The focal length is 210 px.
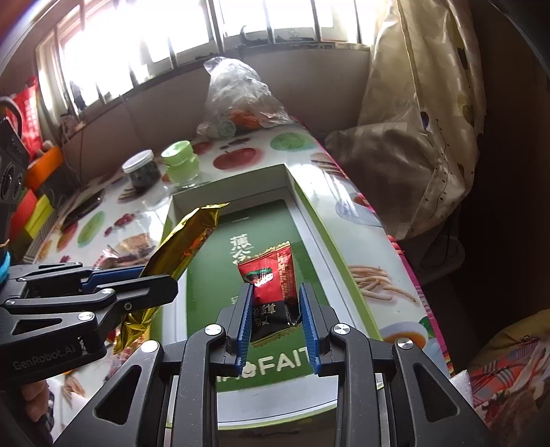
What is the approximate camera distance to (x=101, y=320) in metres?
0.060

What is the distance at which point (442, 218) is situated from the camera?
0.381 metres

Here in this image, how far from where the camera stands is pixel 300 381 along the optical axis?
11.7cm

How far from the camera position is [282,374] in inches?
4.84

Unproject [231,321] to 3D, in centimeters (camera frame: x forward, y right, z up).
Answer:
(8.5, -1.8, -3.8)

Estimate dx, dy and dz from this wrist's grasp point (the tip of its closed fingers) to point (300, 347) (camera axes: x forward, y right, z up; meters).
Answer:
(0.006, 0.018, -0.044)

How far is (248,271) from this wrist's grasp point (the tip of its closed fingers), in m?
0.022

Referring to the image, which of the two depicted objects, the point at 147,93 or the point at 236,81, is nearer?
the point at 236,81

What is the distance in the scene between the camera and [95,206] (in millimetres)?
365

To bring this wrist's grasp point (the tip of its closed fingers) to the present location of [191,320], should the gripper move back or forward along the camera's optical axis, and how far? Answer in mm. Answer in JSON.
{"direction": "forward", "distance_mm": 32}

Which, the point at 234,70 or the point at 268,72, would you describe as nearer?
the point at 234,70

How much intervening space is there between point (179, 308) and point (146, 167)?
0.303 metres

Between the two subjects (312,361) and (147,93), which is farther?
(147,93)

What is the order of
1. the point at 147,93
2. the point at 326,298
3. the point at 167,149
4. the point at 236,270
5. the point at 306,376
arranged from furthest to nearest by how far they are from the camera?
the point at 147,93 → the point at 167,149 → the point at 236,270 → the point at 326,298 → the point at 306,376

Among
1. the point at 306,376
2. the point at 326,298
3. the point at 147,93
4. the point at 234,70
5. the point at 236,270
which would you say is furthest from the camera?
the point at 147,93

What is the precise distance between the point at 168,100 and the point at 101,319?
2.075 ft

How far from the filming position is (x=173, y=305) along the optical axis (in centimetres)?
17.0

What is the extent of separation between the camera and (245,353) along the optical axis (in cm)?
7.6

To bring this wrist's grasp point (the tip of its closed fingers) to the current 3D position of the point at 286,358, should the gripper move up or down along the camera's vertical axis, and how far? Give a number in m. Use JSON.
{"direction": "down", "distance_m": 0.051}

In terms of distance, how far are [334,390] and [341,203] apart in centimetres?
19.1

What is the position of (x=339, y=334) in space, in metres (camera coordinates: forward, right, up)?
(0.074, 0.026, -0.039)

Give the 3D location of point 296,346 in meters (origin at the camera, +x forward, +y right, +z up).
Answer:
(0.136, 0.016, -0.080)

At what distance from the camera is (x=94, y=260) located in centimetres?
23.7

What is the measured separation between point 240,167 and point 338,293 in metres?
0.261

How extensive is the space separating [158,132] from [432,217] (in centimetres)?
78.3

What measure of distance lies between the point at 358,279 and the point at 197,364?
5.64 inches

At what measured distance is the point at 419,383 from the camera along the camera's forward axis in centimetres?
4.7
